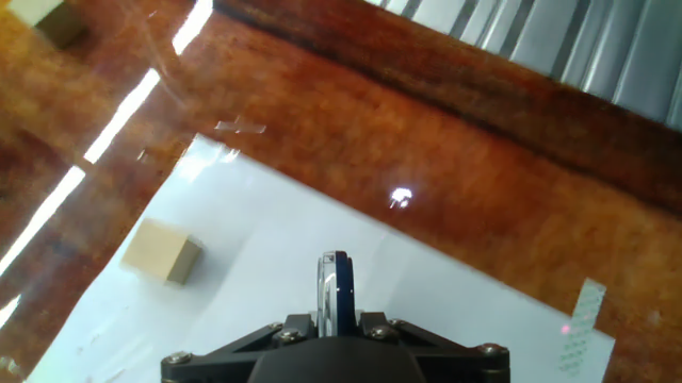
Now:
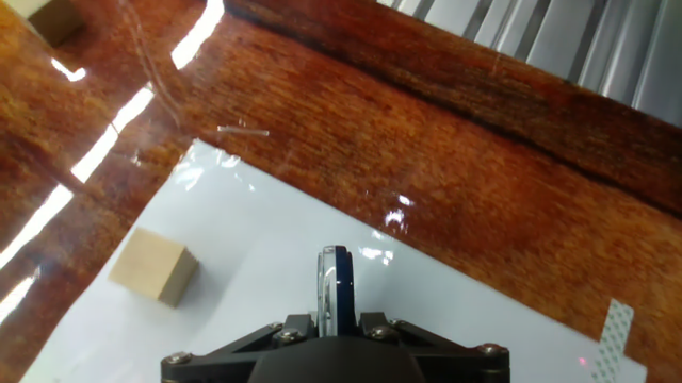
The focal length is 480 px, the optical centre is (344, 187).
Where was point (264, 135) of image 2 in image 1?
[260, 132]
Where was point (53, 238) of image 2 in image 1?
[70, 226]
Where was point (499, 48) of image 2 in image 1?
[484, 46]
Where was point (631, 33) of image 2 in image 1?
[610, 30]
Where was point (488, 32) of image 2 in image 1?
[474, 30]
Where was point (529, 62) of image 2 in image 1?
[512, 59]
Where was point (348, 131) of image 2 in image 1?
[339, 128]
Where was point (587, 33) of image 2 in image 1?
[568, 30]
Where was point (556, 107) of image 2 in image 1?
[537, 102]
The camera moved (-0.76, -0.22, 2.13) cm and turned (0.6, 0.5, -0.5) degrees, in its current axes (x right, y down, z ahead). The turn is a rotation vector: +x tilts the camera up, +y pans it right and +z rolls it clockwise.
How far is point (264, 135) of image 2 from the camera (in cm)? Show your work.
Same point in image 1: (260, 132)
Lens distortion: small
Without the rotation = (260, 132) rotated by (-0.6, -0.5, 0.5) degrees = (256, 136)
Shift in x = 256 − 264 = -8 px, too small to triangulate
Estimated depth ≈ 31.9 cm
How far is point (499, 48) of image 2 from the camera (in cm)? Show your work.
Same point in image 1: (484, 46)
Lens distortion: small
Without the rotation = (484, 46) rotated by (-0.6, -0.5, 0.5) degrees = (480, 53)
Shift in x = 480 − 499 = -19 px
Pixels from centre = 480 − 344 = 136 px
Depth = (focal length × move right − pixels from centre × move ahead) ÷ shift = (480 × (-0.76) − 136 × 2.13) ÷ (-19) = (-364.8 − 289.68) ÷ (-19) = -654.48 ÷ (-19) = 34.4 cm
